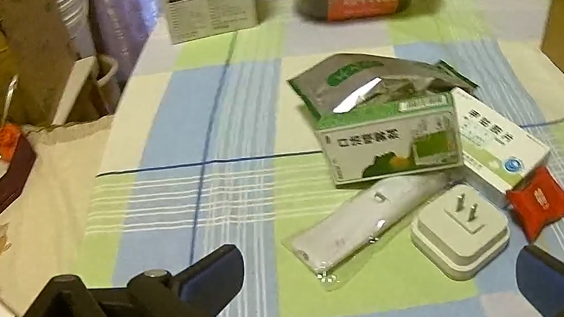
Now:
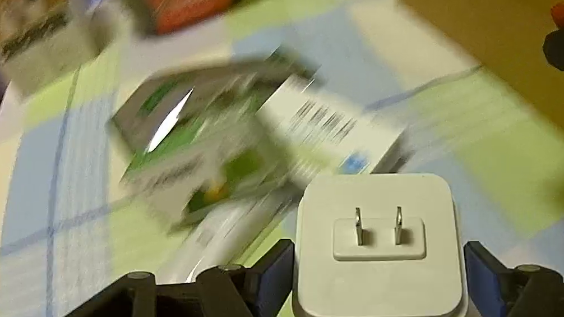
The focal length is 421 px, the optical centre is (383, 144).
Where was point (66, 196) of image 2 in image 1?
[224, 137]
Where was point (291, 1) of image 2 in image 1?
[447, 23]
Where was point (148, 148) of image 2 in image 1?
[335, 113]
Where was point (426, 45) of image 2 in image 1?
[562, 88]
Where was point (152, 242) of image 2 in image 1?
[318, 192]
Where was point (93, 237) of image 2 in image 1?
[252, 177]
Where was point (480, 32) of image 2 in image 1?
out of view
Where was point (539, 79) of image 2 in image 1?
out of view
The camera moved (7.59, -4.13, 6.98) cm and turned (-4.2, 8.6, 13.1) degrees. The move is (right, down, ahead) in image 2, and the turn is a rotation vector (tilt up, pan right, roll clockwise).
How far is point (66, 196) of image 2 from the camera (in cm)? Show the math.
In image 1: (224, 137)
Lens distortion: too large to triangulate
Estimated depth ≈ 31.3 cm
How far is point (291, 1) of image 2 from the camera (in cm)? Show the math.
In image 1: (447, 23)
Lens distortion: too large to triangulate
Estimated depth ≈ 49.9 cm
